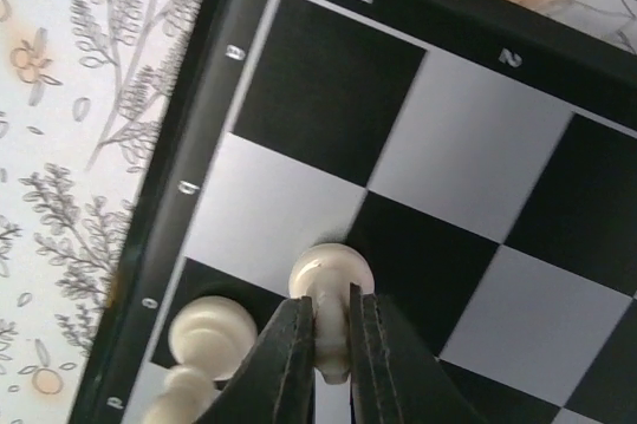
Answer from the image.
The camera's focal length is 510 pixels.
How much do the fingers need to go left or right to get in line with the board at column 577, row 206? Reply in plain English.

The side-to-side move that centers the gripper on the board at column 577, row 206 is 0.049 m right.

